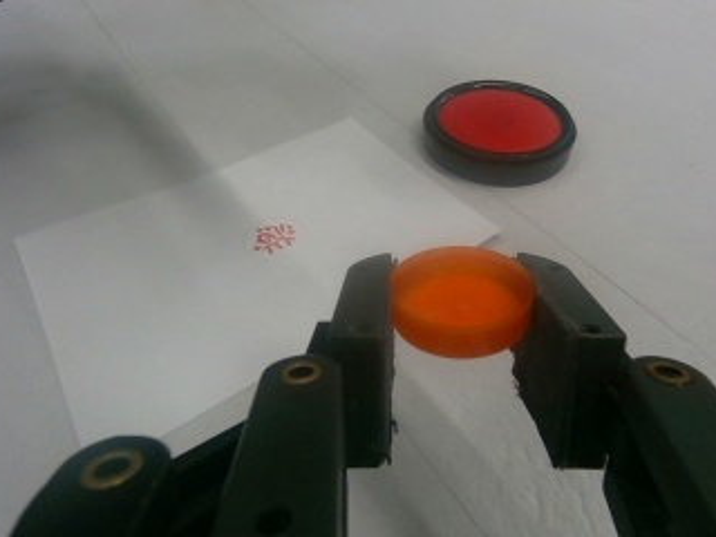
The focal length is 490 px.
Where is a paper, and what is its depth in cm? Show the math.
Location: (186, 280)
Edges: (52, 349), (461, 204)
Apparent size = sqrt((461 - 52)^2 + (349 - 204)^2) = 434 px
True size: about 15.0 cm
Distance = focal length * true size / apparent size = 490 * 15.0 / 434 = 16.9 cm
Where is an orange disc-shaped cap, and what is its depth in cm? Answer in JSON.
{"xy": [462, 287], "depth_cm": 8.5}
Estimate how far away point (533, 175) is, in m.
0.20
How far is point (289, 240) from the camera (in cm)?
18.3
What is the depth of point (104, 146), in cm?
22.2
